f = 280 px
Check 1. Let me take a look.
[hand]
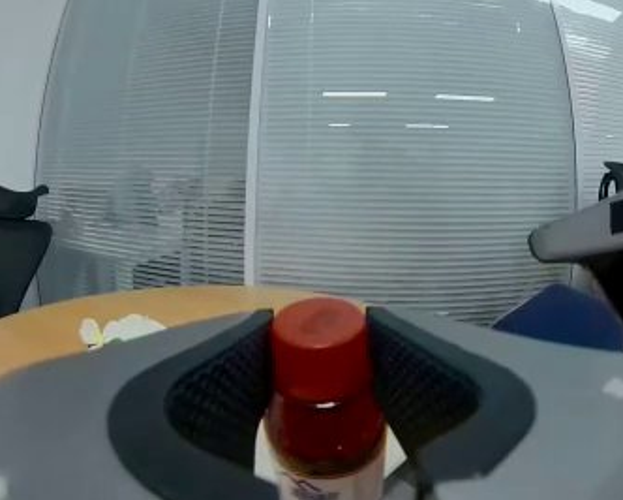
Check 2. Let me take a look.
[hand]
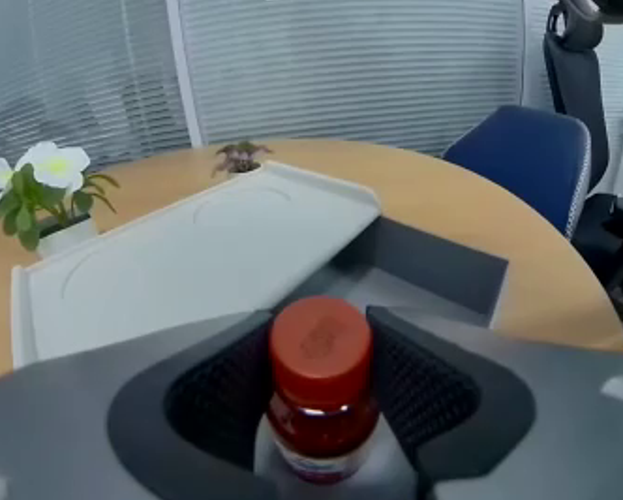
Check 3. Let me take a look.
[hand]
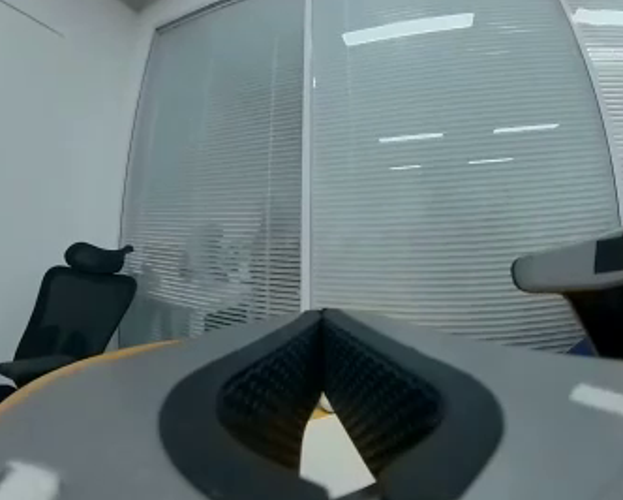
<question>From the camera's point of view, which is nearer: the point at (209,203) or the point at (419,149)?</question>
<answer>That would be the point at (419,149).</answer>
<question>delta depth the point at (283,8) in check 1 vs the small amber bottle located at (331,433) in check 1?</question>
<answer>618 mm.</answer>
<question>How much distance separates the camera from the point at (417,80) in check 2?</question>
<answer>That's 714 mm.</answer>
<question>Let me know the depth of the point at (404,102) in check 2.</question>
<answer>The depth is 754 mm.</answer>
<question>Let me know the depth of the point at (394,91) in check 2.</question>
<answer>I'd estimate 732 mm.</answer>
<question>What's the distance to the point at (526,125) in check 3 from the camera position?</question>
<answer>748 mm or so.</answer>
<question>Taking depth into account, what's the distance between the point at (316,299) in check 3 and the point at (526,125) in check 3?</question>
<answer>About 964 mm.</answer>
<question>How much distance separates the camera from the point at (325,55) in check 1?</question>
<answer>Looks like 756 mm.</answer>
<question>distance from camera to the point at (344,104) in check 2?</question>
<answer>750 mm or so.</answer>
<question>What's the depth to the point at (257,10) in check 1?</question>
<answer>720 mm or so.</answer>
